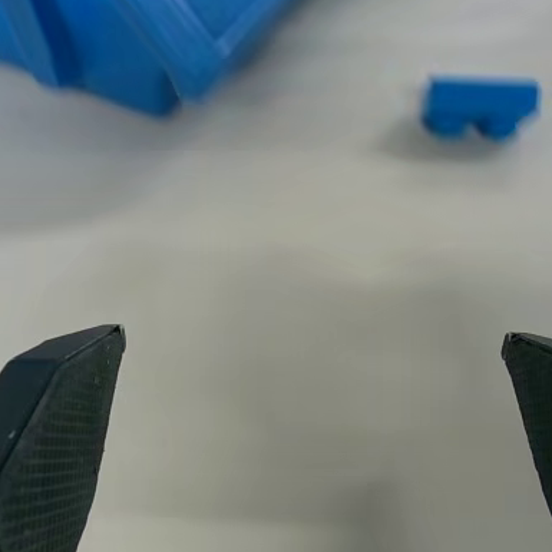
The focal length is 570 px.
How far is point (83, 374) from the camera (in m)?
0.08
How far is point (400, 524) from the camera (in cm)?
10.7
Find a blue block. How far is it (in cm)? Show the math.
Location: (481, 106)
Edge pixels: (423, 106), (536, 111)
Size in the image = sqrt((536 - 423)^2 + (111 - 106)^2) = 113 px
Real size ≈ 3.2 cm
Depth = focal length * real size / size in the image = 570 * 3.2 / 113 = 16.1 cm
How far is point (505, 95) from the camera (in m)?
0.16
